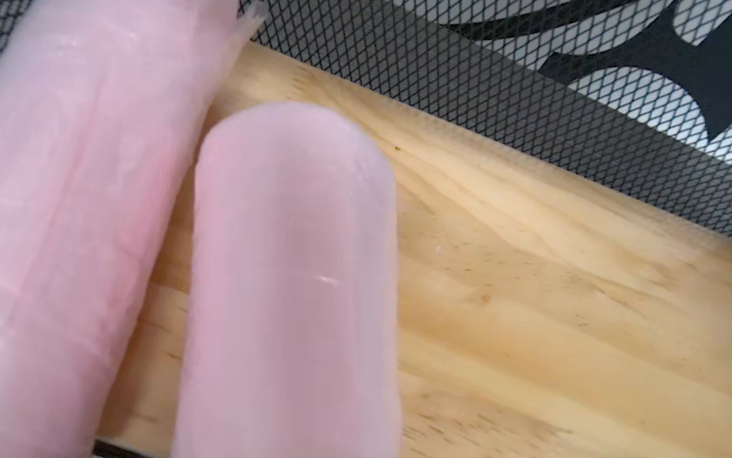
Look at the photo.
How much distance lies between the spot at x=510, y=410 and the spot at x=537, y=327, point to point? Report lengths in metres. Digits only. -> 0.03
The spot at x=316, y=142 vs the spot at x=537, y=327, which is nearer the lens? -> spot at x=316, y=142
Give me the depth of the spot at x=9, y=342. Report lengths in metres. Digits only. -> 0.07
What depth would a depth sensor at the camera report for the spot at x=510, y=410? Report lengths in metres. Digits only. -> 0.15
